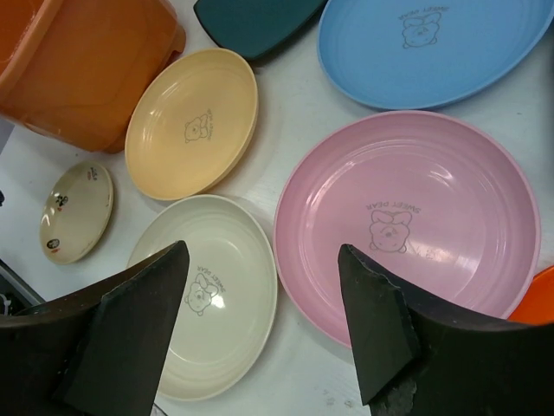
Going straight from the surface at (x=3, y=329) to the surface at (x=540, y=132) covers 0.33 meters.
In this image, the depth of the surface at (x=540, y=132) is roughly 0.26 meters.
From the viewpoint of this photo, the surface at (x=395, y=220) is 0.29 meters away.
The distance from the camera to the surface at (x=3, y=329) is 0.05 meters.
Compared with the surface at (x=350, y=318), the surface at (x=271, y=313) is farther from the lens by 0.18 meters.
